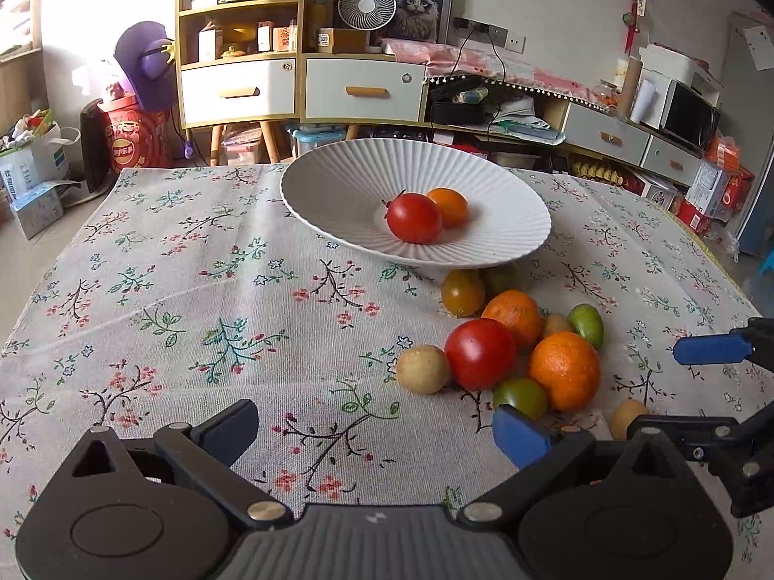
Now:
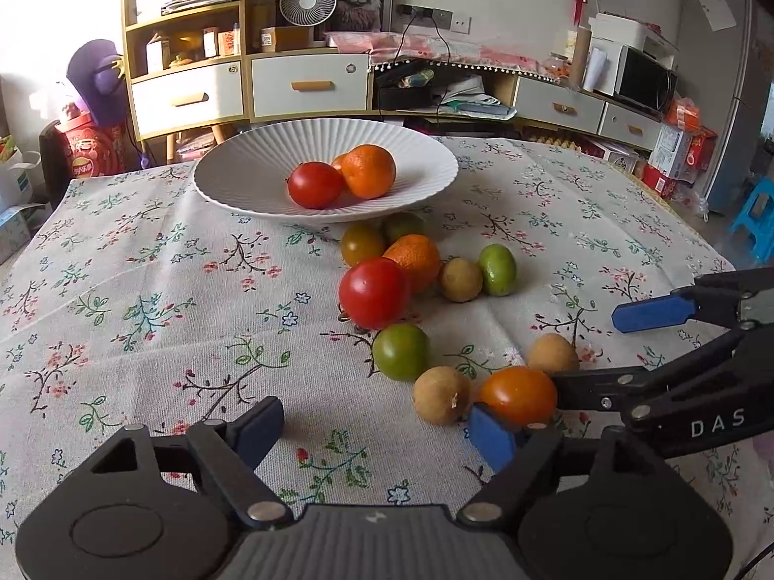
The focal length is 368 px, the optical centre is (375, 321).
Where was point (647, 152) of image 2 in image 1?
[685, 188]
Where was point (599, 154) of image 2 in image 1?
[639, 187]
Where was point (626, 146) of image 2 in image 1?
[666, 180]
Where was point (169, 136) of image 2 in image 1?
[215, 127]
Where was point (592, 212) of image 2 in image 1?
[654, 266]
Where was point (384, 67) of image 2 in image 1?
[440, 80]
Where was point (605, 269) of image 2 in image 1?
[667, 329]
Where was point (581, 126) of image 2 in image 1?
[625, 157]
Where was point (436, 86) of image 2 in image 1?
[489, 104]
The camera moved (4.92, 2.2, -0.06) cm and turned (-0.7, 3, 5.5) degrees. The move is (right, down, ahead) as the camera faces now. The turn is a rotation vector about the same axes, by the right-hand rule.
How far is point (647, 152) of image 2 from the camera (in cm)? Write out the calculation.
Match in image 1: (685, 188)
Lens distortion: too large to triangulate
Depth ≈ 134.4 cm
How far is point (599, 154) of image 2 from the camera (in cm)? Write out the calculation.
Match in image 1: (639, 187)
Lens distortion: too large to triangulate
Depth ≈ 131.3 cm
